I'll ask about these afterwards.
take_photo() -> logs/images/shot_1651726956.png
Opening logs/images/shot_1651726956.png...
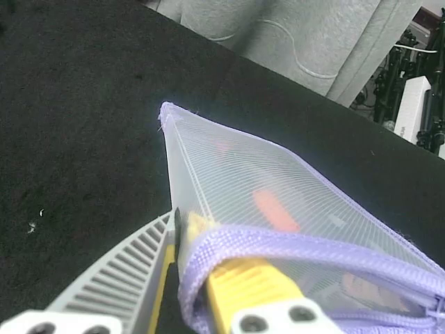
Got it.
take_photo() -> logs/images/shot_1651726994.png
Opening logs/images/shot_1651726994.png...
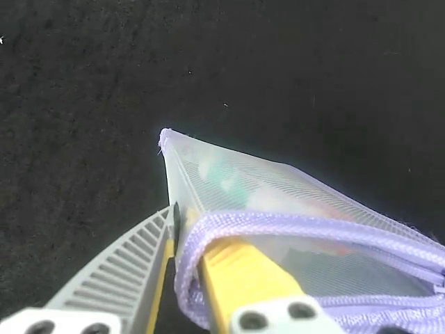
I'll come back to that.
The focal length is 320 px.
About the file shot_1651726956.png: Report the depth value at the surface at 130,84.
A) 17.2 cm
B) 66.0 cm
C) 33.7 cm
C) 33.7 cm
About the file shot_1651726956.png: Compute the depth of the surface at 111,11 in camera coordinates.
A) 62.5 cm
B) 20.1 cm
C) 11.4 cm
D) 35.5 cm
D) 35.5 cm
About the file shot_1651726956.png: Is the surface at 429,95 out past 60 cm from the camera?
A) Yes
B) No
A) Yes
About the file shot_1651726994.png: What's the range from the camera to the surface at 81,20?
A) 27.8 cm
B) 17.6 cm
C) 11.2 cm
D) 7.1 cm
A) 27.8 cm
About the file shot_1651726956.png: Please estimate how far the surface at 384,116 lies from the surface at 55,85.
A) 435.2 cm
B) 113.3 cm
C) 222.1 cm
B) 113.3 cm
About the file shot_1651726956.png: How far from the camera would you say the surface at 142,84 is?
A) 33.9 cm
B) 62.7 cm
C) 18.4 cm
A) 33.9 cm
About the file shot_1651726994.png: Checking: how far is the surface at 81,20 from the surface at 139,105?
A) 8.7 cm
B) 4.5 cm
A) 8.7 cm
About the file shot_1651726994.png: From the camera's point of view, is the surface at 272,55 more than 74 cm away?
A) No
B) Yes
A) No
